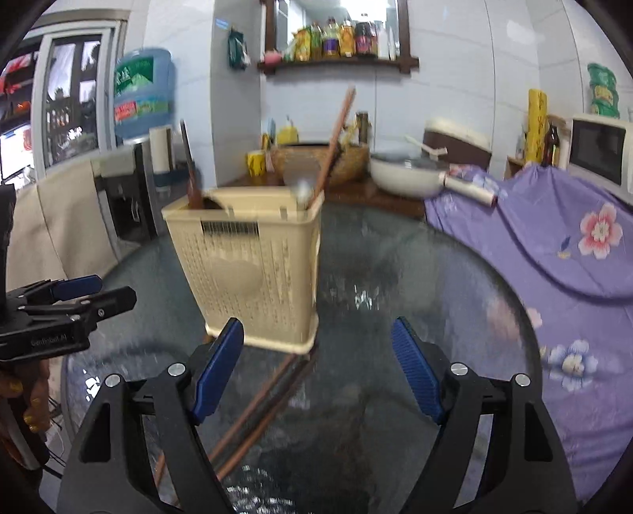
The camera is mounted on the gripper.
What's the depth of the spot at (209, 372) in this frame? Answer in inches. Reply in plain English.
The spot at (209, 372) has a depth from the camera of 3 inches.
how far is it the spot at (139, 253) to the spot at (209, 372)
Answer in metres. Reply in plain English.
The vector from the spot at (139, 253) to the spot at (209, 372) has a length of 0.52 metres.
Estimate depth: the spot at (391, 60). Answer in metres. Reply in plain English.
The z-distance from the camera to the spot at (391, 60) is 0.76 metres.
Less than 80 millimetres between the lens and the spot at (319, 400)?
nope
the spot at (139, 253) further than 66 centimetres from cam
nope
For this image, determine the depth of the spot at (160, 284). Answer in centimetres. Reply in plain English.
The spot at (160, 284) is at a depth of 35 centimetres.
